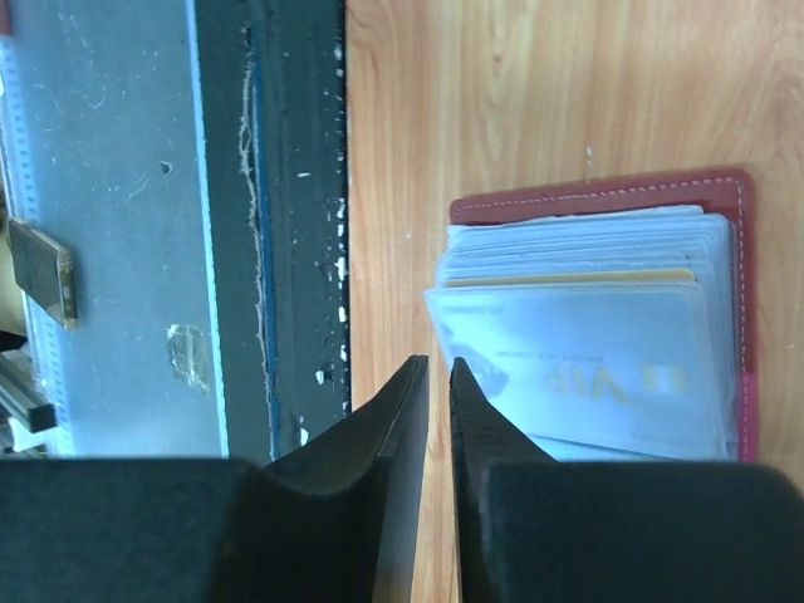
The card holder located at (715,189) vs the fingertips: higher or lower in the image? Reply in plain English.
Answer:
The card holder located at (715,189) is higher in the image.
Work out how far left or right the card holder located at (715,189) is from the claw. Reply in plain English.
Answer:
Probably 77 mm to the right.
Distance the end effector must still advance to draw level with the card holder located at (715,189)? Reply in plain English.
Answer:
Approx. 38 mm.
